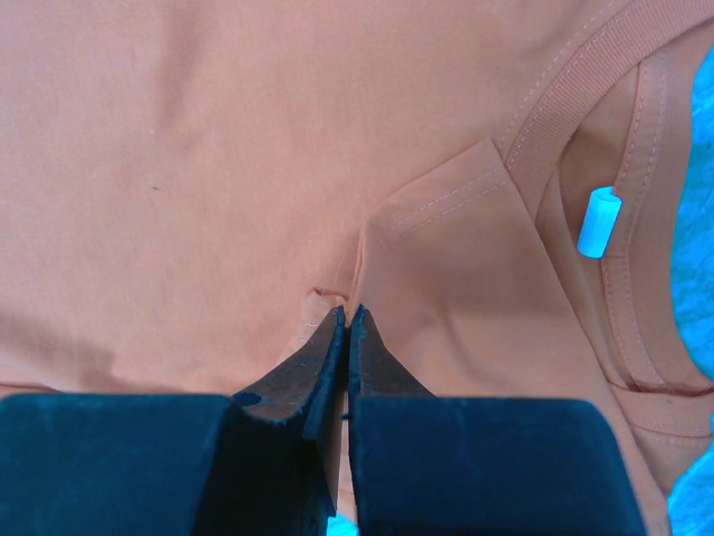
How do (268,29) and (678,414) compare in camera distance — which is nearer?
(268,29)

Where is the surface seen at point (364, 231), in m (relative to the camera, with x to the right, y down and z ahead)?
(-0.001, -0.014, 0.184)

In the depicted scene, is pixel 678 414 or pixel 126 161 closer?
pixel 126 161

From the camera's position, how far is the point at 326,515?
0.245 ft

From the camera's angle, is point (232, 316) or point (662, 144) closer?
point (662, 144)

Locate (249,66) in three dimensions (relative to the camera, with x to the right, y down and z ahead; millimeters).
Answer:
(-46, -78, 170)

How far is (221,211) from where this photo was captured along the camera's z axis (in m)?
0.187

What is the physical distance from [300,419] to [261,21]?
159mm

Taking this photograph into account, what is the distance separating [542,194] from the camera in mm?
185

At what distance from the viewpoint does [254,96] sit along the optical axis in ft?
0.569

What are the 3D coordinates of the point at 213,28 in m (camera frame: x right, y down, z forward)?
(-0.058, -0.091, 0.166)

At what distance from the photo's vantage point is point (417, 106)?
6.87 inches

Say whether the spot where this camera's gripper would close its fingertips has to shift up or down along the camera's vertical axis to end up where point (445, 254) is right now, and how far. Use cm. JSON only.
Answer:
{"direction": "up", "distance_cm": 2.3}

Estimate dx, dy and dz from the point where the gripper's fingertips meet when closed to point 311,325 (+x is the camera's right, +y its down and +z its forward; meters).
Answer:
(-0.019, 0.008, 0.048)

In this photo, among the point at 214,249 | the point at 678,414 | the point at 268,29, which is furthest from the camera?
the point at 678,414

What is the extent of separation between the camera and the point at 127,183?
7.22 inches

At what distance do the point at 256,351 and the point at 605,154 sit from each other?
175 mm

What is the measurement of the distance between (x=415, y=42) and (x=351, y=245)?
0.084m

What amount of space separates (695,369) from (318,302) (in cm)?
18.3

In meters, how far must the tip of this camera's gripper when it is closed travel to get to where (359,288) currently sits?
0.036

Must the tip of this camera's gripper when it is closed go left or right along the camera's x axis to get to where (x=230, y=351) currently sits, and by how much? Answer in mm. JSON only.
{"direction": "left", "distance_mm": 58}

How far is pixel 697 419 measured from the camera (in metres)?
0.216

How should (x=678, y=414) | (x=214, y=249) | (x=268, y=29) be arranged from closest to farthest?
(x=268, y=29), (x=214, y=249), (x=678, y=414)

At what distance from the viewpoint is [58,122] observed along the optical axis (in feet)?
0.579

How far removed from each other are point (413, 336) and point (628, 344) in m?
0.103

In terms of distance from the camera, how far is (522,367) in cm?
20.0

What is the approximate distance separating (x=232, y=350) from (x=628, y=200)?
18.5cm
